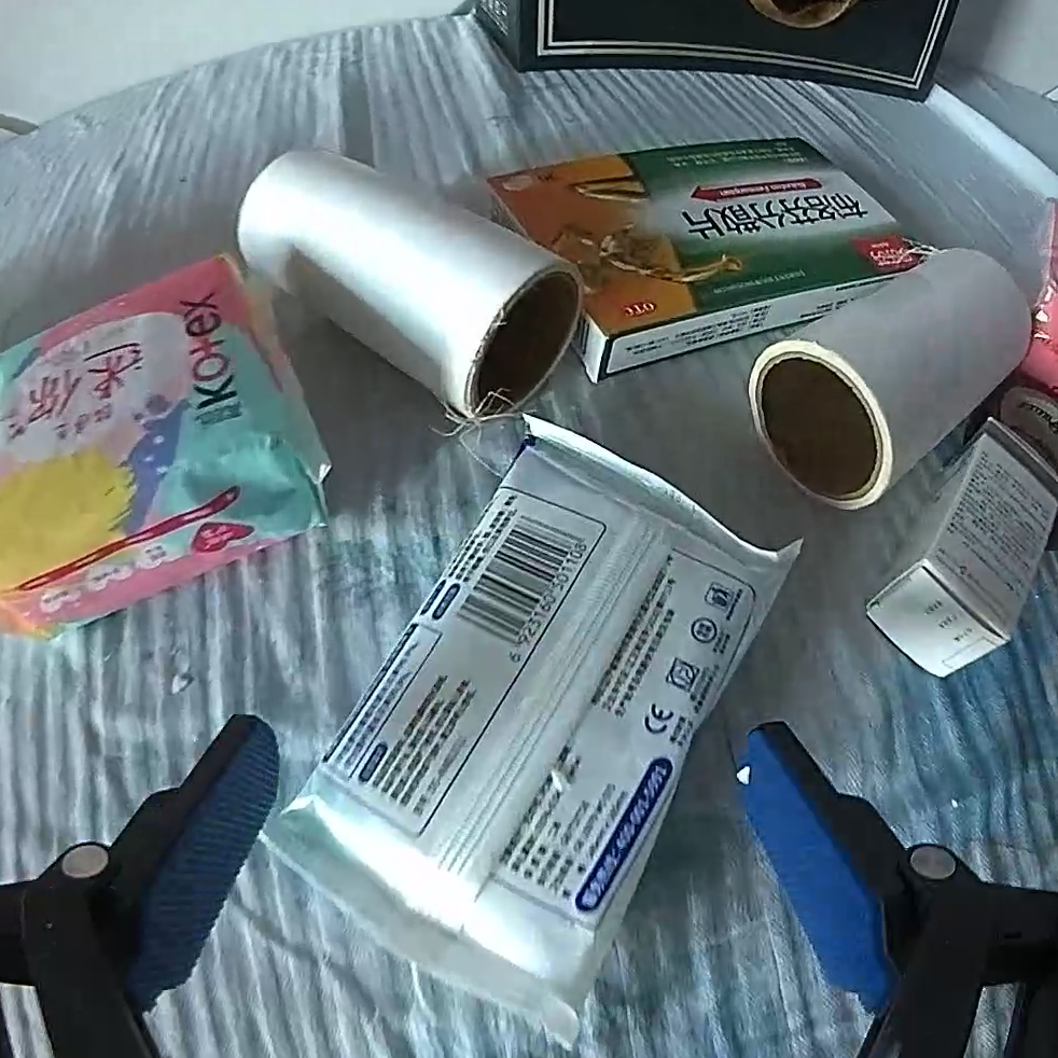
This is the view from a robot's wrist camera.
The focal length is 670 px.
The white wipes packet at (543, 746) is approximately six centimetres in width.
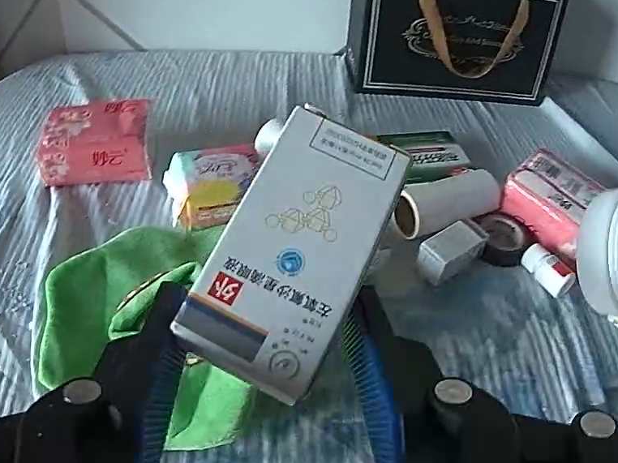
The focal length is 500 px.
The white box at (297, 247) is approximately three centimetres in width.
